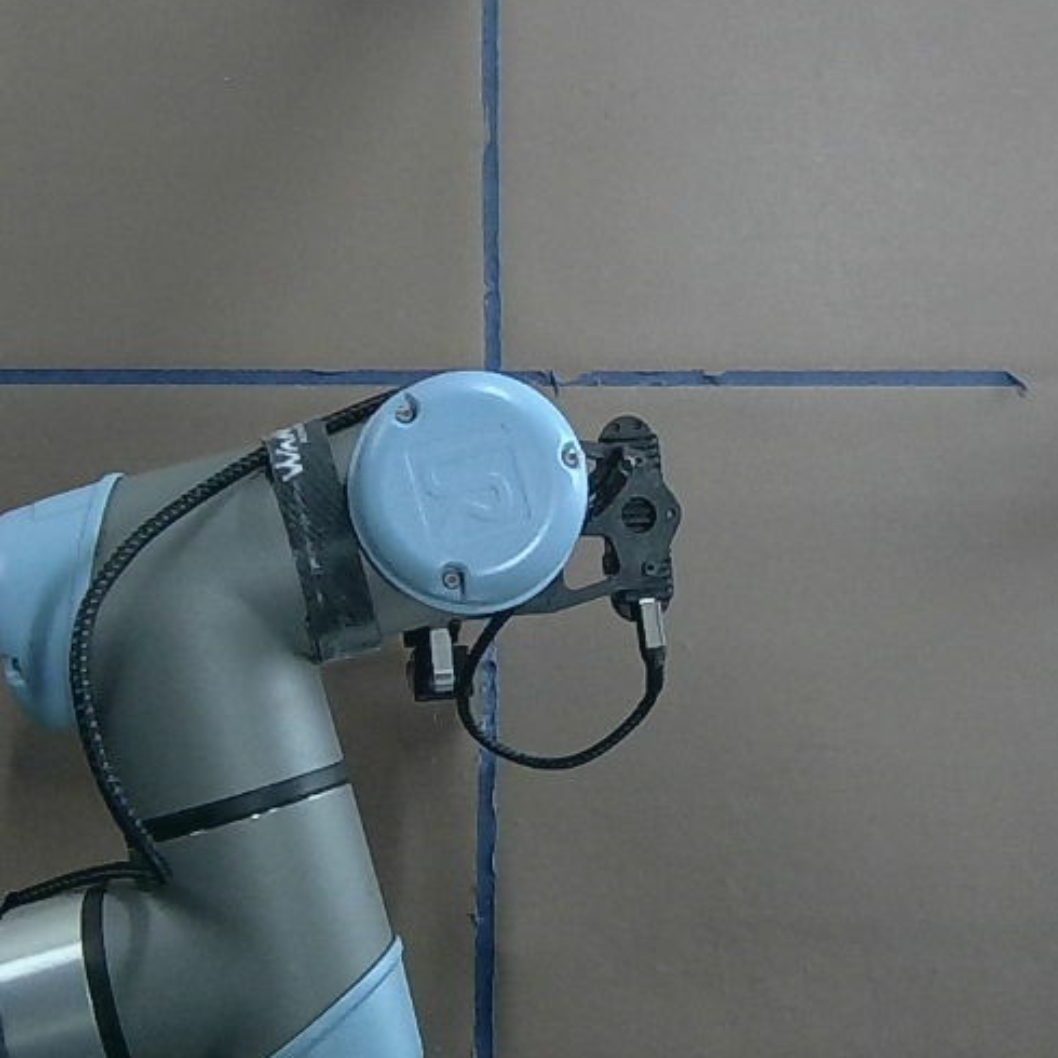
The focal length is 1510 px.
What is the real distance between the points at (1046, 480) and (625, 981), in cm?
37.9
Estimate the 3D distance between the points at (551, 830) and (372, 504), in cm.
37.7
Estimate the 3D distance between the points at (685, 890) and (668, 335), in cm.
32.7
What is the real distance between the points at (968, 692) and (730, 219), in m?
0.33
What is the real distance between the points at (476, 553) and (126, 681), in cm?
11.7
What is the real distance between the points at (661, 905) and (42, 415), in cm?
45.5
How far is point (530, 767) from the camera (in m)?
0.82
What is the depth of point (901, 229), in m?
0.93
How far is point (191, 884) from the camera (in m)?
0.47
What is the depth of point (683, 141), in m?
0.96
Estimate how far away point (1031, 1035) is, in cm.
76.7
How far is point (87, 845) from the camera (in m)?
0.80
